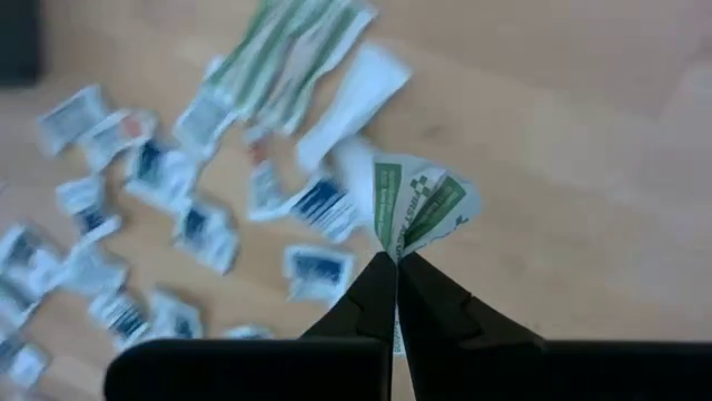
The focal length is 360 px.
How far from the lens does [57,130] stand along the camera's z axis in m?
0.253

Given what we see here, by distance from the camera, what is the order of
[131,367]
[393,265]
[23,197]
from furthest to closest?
[23,197], [393,265], [131,367]

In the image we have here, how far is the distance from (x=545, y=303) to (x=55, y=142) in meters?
0.362

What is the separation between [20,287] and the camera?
0.310 meters

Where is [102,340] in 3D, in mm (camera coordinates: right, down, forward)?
(-226, 122, 318)

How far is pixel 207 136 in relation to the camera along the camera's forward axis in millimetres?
237

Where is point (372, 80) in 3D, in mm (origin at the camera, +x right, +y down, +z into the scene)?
(9, -71, 208)

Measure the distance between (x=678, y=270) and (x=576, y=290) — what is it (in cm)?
5.7

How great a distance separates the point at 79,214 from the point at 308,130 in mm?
198

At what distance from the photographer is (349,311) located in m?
0.067

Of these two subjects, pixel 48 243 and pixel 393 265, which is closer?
pixel 393 265

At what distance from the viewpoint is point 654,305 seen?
0.227m

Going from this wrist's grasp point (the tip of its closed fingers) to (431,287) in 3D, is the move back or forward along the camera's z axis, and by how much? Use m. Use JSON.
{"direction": "back", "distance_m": 0.031}

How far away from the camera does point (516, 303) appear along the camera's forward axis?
0.243 metres

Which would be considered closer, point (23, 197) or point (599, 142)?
point (599, 142)

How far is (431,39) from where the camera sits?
19.9 centimetres

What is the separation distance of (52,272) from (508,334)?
371mm

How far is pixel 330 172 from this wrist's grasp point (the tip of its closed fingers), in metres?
0.131

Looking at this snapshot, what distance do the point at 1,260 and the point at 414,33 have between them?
0.376m

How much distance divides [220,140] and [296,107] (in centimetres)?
5.8

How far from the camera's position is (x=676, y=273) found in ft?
0.716

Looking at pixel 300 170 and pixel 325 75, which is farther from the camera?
pixel 300 170

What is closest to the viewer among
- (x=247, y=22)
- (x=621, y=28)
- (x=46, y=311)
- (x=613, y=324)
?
(x=621, y=28)

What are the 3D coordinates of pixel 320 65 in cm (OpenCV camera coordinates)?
(-2.1, -8.0, 20.9)

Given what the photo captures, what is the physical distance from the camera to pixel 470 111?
20.8 centimetres

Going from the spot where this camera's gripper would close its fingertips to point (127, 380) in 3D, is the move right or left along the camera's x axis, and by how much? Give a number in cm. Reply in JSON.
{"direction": "left", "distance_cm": 3.4}

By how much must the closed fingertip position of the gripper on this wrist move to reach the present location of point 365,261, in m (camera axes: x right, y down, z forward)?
(-0.004, 0.022, 0.142)
